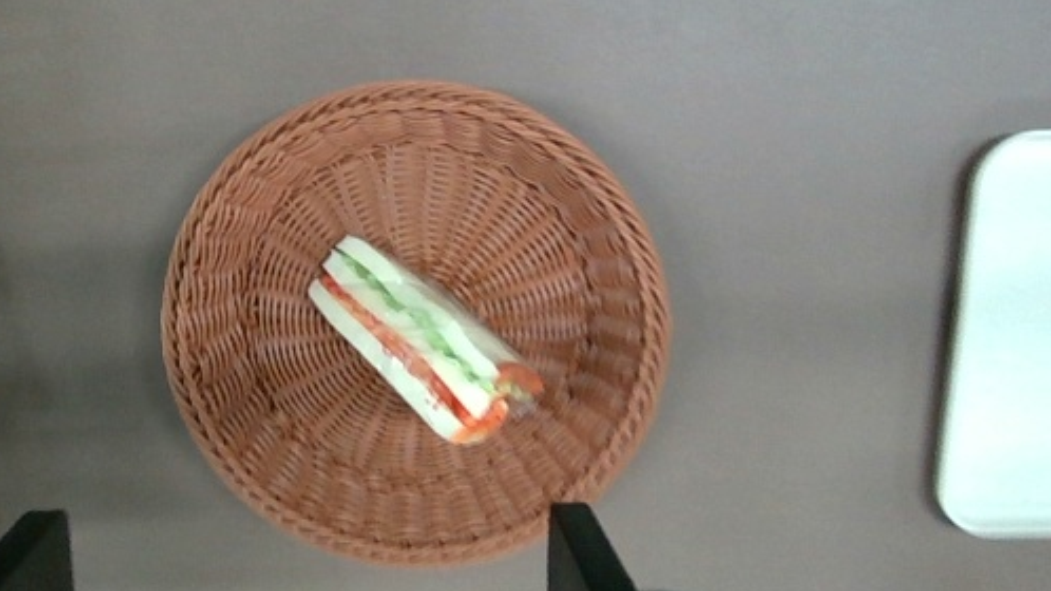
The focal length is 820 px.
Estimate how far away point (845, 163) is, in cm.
50.3
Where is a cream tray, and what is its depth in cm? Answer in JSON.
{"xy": [1024, 338], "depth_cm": 51.8}
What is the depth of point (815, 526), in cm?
55.3
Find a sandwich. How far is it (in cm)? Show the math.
Location: (431, 338)
Endpoints: (386, 380), (454, 303)
Apparent size = √((454 - 386)² + (380 - 303)²) = 103 px
True size ≈ 5.6 cm
Depth = focal length × true size / apparent size = 820 × 5.6 / 103 = 44.6 cm
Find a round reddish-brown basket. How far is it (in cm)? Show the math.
Location: (264, 359)
Endpoints: (209, 461), (617, 184)
Apparent size = √((617 - 209)² + (461 - 184)²) = 493 px
True size ≈ 29.1 cm
Depth = focal length × true size / apparent size = 820 × 29.1 / 493 = 48.4 cm
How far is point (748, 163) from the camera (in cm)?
50.5
